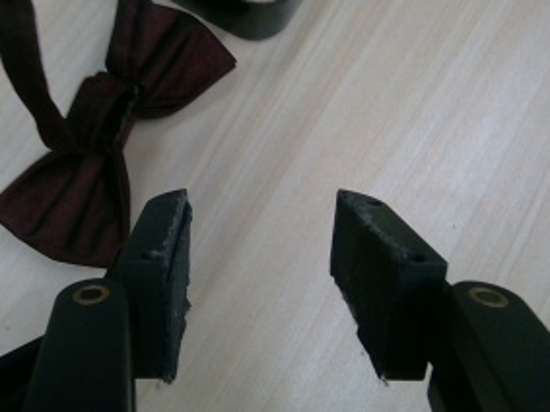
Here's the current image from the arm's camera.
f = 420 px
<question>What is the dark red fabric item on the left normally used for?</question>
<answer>Wearing around the neck with formal clothes</answer>
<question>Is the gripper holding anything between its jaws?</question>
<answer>No, it's empty</answer>
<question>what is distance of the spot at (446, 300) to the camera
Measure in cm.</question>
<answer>about 7 centimeters</answer>
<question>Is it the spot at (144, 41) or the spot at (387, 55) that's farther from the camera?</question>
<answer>the spot at (387, 55)</answer>
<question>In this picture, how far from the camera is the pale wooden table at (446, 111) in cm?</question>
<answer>about 21 centimeters</answer>
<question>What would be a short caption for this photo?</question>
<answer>Open gripper beside a bow tie</answer>
